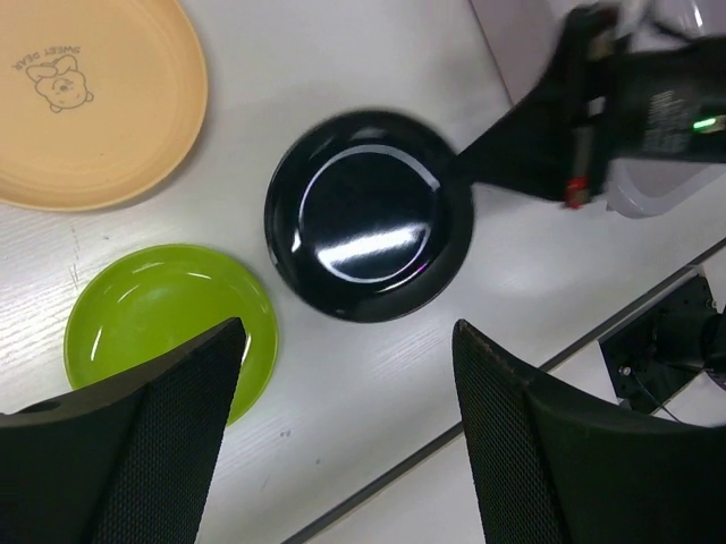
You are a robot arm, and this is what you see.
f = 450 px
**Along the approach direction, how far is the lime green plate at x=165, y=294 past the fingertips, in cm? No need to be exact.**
approx. 13cm

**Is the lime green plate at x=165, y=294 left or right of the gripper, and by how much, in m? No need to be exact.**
left 0.15m

